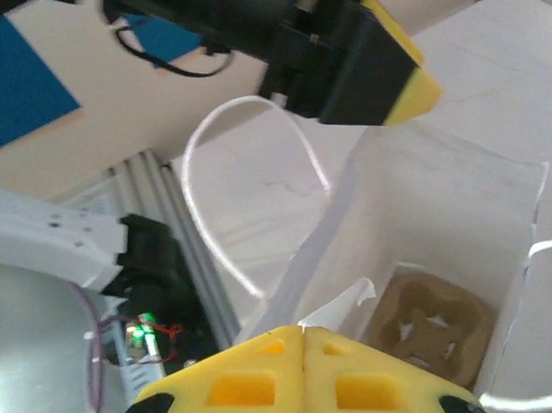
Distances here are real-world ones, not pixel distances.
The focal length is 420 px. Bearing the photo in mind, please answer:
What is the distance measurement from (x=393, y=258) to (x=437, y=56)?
0.44 meters

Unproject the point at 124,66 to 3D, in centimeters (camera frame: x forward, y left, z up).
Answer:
(63.0, 22.4, 20.8)

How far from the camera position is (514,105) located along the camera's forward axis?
591 millimetres

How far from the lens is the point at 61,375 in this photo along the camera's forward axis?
0.54 m

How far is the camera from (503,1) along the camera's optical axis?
0.74 meters

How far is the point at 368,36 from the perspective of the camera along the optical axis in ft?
0.65

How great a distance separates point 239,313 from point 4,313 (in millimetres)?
354

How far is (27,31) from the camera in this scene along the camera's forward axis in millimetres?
547

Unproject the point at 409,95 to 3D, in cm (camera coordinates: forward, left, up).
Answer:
(21.8, -7.0, 5.9)

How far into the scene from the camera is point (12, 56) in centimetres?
55.7

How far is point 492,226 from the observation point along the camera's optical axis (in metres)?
0.30

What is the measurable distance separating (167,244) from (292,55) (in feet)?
1.00

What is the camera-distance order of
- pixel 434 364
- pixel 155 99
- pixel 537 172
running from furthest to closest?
pixel 155 99
pixel 434 364
pixel 537 172

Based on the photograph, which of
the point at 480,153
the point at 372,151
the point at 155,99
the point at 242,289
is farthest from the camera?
the point at 155,99

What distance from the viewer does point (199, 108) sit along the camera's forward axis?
0.73m

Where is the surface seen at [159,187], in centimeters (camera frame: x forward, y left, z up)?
(68.7, 18.5, 3.0)

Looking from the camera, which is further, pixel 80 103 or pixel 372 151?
pixel 80 103

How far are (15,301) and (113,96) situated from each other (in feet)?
1.09

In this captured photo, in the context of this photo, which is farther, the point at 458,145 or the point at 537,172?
the point at 458,145

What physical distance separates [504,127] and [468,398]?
60.5 centimetres

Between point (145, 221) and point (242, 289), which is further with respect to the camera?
point (242, 289)

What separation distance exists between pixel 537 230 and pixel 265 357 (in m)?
0.51

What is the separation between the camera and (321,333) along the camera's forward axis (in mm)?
87
